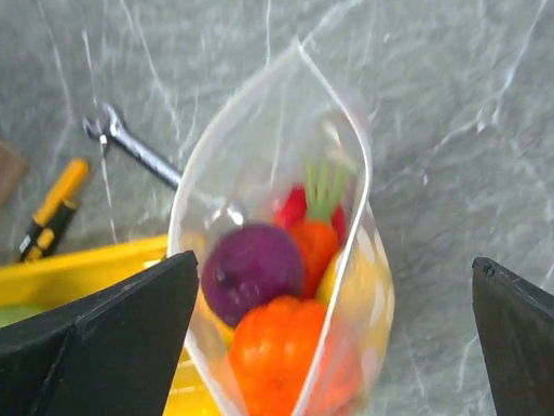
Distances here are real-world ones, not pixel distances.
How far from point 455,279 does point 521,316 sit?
1.150 feet

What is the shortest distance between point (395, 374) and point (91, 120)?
1.407 feet

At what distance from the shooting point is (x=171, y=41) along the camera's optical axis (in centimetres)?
54.6

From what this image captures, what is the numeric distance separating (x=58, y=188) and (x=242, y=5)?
11.11 inches

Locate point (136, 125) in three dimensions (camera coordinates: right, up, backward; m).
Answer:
(-0.152, 0.091, -0.547)

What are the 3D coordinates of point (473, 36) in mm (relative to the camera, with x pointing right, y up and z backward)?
(197, 173, -445)

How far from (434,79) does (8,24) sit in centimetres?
51.3

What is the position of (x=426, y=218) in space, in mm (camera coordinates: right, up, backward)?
(145, -10, -440)

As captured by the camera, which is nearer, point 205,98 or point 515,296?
point 515,296

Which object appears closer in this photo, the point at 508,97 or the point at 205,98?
the point at 508,97

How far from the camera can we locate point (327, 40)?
0.491m

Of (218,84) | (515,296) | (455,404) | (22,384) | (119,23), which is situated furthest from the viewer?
(119,23)

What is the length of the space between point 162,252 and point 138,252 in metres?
0.021

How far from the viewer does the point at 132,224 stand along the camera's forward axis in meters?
0.535

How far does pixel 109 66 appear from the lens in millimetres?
566

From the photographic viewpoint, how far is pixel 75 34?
1.919 ft

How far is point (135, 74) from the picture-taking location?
21.84 inches

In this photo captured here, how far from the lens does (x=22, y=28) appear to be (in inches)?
23.93

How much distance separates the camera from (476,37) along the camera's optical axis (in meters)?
0.444

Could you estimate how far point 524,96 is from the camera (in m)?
0.424

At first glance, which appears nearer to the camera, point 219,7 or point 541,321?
point 541,321

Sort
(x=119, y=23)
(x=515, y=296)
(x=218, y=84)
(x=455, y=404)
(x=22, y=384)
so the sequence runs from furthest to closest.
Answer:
(x=119, y=23), (x=218, y=84), (x=455, y=404), (x=515, y=296), (x=22, y=384)
